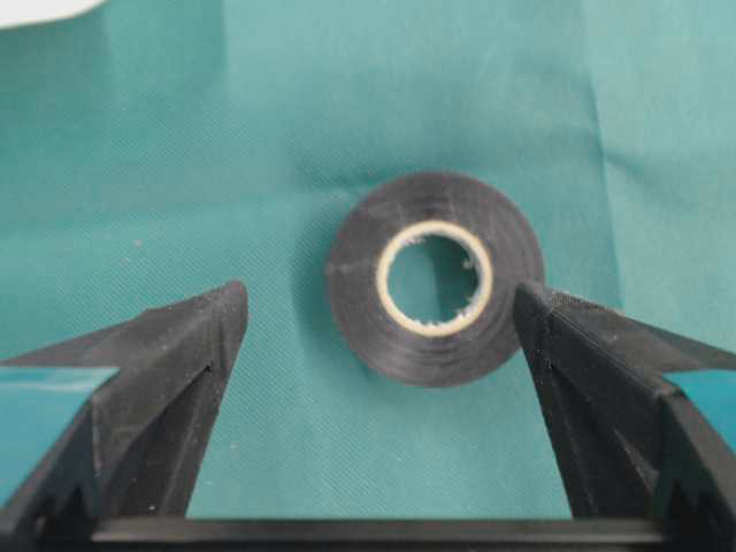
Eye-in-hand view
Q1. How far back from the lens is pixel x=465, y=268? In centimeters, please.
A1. 25.3

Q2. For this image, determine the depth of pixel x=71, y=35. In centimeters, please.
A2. 26.9

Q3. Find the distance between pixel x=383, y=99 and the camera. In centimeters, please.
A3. 26.1

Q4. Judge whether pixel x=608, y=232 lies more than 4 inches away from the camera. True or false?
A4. true

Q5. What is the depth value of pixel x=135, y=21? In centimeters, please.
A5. 26.8

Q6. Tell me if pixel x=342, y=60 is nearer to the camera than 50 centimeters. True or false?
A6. true

